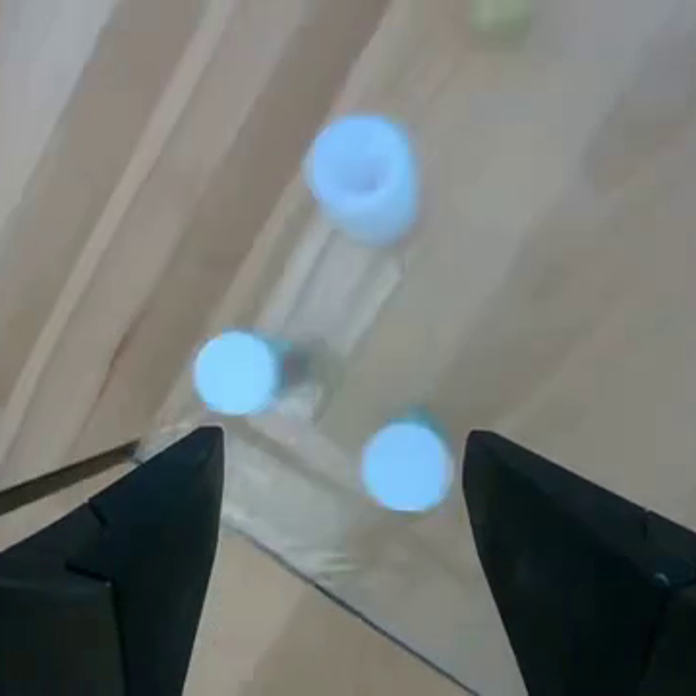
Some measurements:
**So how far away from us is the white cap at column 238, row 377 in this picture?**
I'd say 19.9 centimeters.

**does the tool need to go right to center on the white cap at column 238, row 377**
No

